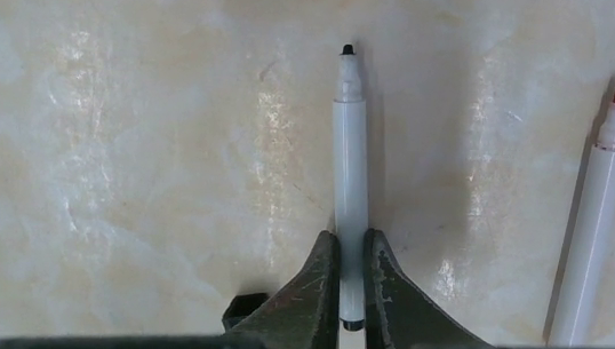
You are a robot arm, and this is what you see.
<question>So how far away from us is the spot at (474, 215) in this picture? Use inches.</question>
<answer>5.6 in.</answer>
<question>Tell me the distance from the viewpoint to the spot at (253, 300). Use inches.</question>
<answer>6.4 in.</answer>
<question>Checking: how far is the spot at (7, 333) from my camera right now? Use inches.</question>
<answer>7.4 in.</answer>
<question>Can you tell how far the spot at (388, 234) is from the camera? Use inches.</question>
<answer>5.8 in.</answer>
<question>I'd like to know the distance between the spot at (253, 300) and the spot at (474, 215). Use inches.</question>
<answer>3.0 in.</answer>
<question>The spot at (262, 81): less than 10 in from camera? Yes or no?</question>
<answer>Yes.</answer>
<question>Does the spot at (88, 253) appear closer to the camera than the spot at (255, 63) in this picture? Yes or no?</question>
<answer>No.</answer>
